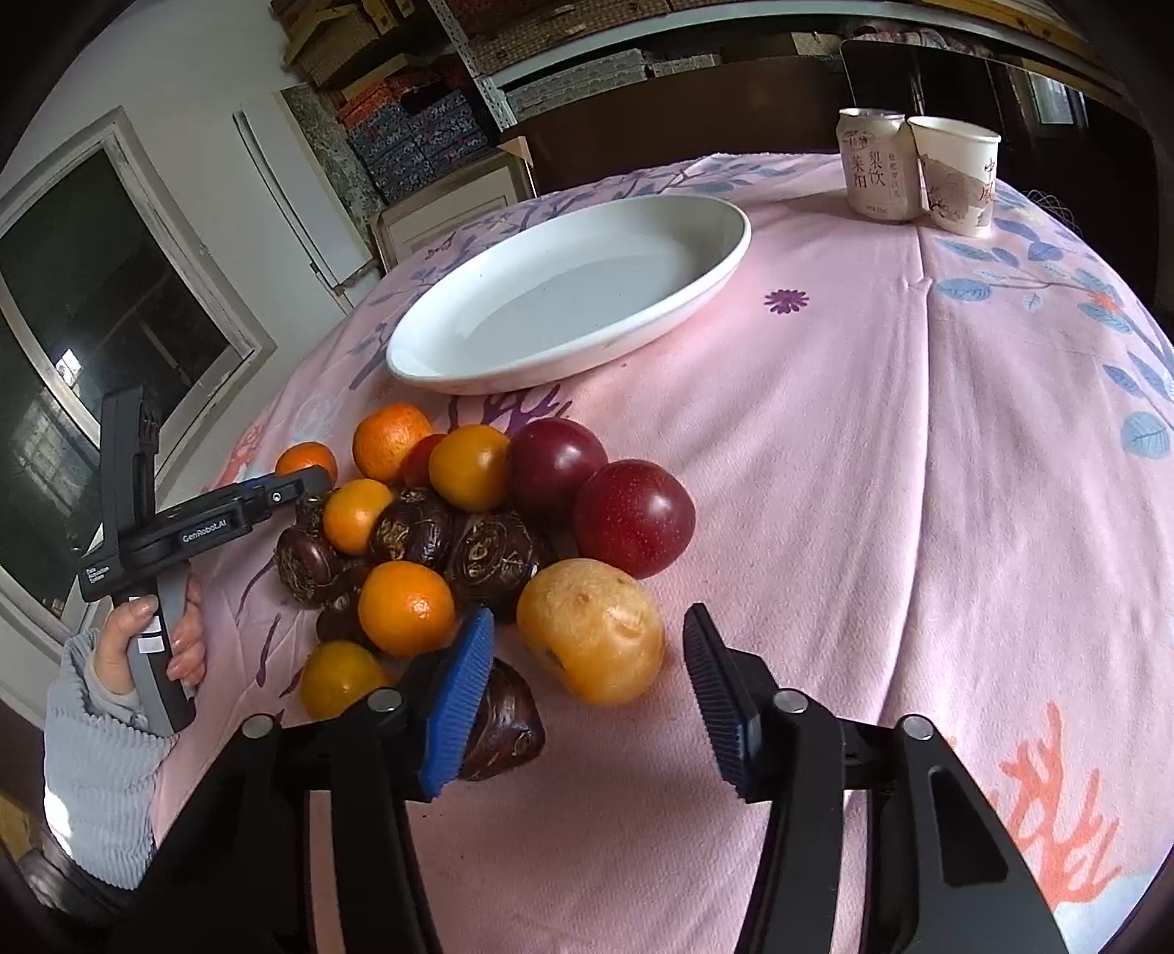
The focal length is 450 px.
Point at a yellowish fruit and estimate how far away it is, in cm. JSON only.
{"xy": [590, 632], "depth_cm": 10.6}
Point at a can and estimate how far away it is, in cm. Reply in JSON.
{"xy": [876, 166], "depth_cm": 20.8}
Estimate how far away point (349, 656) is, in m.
0.14
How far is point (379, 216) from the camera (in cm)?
122.0
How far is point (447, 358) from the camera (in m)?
0.30
